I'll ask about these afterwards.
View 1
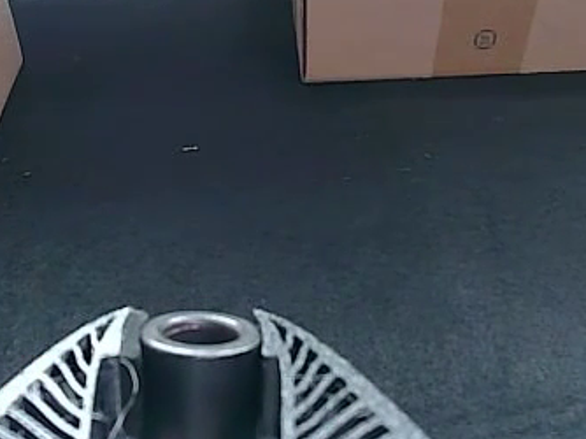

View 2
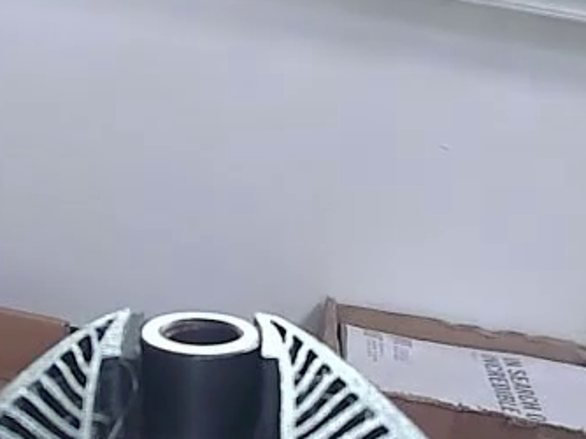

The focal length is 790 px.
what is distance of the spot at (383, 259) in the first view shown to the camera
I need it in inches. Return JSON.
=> {"estimate_in": 12.0}
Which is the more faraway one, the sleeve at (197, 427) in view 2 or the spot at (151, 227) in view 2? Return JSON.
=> {"estimate": "spot at (151, 227) in view 2"}
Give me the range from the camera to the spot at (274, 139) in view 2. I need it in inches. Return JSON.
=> {"estimate_in": 18.8}
